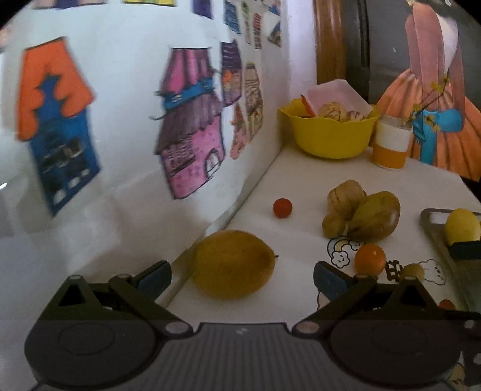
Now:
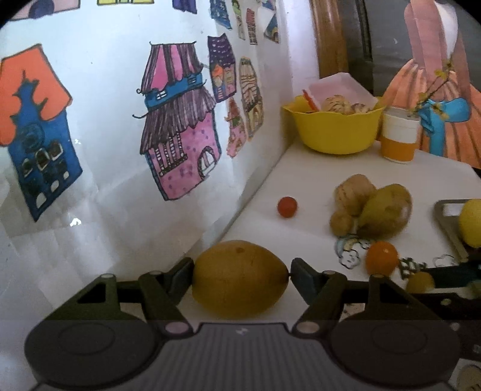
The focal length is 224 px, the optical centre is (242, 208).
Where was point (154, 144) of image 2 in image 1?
[167, 145]
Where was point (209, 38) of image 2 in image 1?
[222, 43]
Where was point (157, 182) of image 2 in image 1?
[167, 181]
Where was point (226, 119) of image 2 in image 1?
[231, 122]
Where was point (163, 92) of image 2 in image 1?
[179, 96]
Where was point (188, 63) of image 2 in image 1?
[202, 68]
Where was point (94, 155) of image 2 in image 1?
[113, 153]
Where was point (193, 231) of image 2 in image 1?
[197, 228]
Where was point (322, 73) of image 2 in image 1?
[319, 78]
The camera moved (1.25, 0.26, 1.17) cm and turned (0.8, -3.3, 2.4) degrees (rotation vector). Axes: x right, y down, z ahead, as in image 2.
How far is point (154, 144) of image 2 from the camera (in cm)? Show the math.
Match in image 1: (167, 145)
Lens distortion: too large to triangulate
Depth by eye ≈ 12.9 cm
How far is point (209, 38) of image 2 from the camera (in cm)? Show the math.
Match in image 1: (222, 43)
Lens distortion: too large to triangulate
Depth by eye ≈ 14.1 cm
